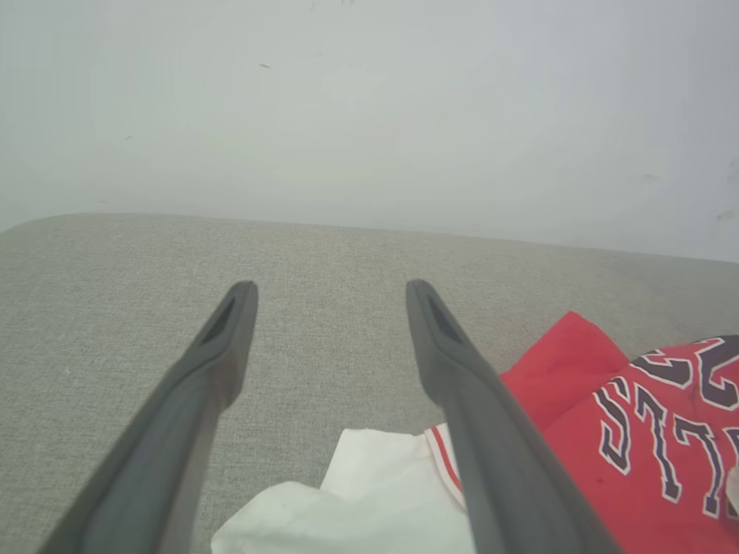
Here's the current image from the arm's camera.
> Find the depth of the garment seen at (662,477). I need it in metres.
The camera is 0.219 m from the garment seen at (662,477).
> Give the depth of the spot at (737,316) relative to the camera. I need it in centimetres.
About 41.9 cm.
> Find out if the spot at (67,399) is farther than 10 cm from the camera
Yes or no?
Yes.
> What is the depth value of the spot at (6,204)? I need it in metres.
Estimated at 0.576 m.
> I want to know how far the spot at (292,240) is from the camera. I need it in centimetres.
Around 42.9 cm.
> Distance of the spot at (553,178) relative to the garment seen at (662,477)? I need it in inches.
It's about 20.9 in.
